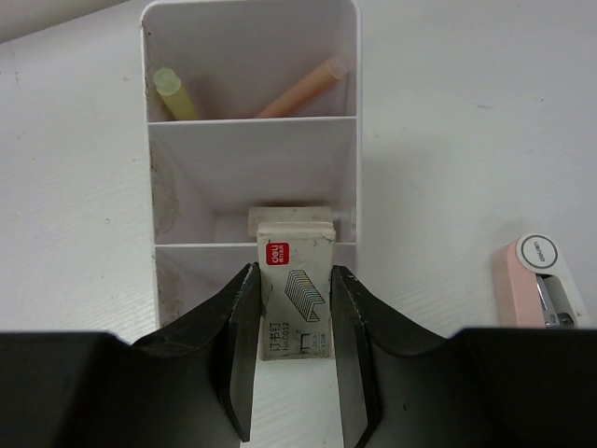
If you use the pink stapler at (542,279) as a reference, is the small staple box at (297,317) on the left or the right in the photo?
left

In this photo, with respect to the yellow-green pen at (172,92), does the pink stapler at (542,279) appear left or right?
right

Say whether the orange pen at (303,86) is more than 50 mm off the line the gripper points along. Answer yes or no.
no

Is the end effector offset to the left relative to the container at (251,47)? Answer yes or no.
no

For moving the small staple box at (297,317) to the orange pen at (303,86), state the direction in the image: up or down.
up

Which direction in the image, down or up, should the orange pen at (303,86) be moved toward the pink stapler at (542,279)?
down

